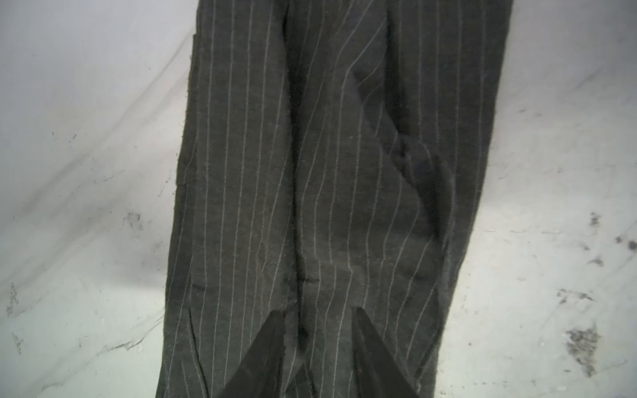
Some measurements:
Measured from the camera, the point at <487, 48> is 13.1 cm away.
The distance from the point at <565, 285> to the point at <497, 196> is 6.1 cm.
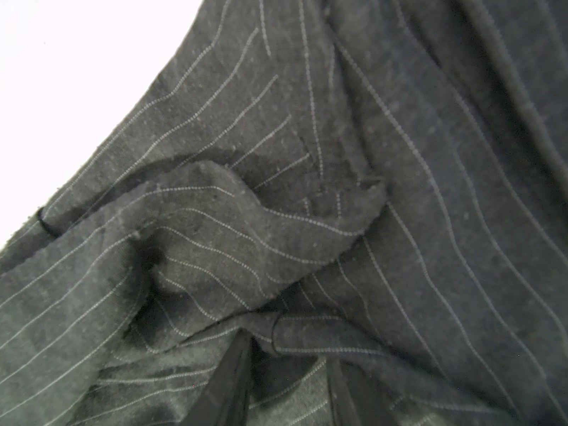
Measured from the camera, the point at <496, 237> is 7.2 cm away.
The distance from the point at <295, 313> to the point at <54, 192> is 13.8 cm.
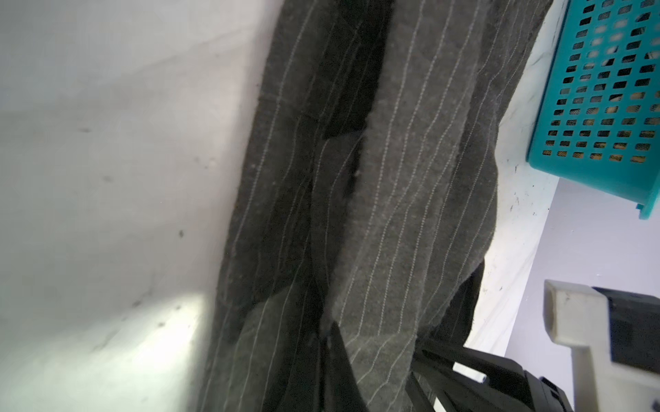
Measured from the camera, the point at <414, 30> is 7.4 cm away.
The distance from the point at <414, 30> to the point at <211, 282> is 11.3 cm.
